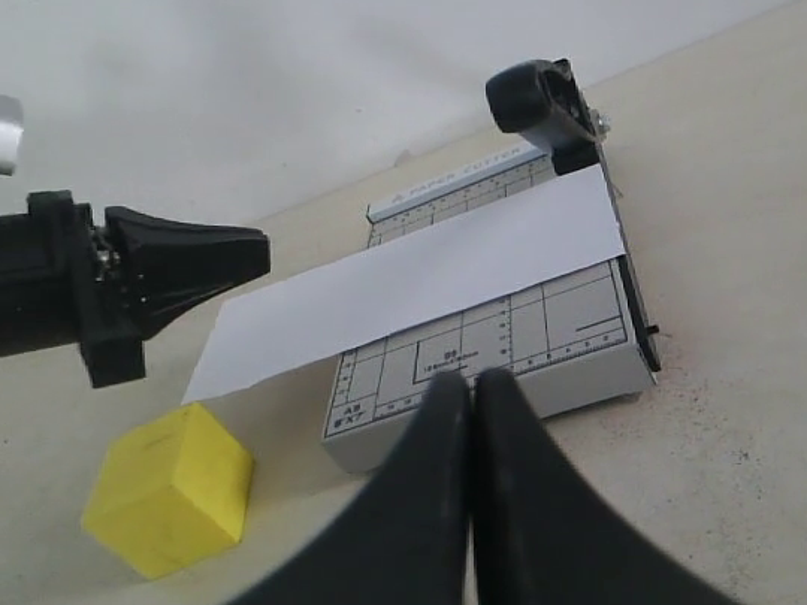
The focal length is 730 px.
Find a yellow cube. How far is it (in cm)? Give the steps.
Position in the image: (171, 492)
Endpoints: (137, 428), (198, 559)
Apparent size = √((198 - 137)² + (559 - 428)²) = 145 px
True size ≈ 8.2 cm
Distance from the camera = focal length · true size / apparent size = 730 · 8.2 / 145 = 41.3 cm
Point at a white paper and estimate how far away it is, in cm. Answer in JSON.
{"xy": [556, 227], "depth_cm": 45.0}
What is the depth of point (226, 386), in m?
0.477
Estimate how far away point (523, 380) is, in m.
0.368
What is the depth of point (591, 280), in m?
0.399
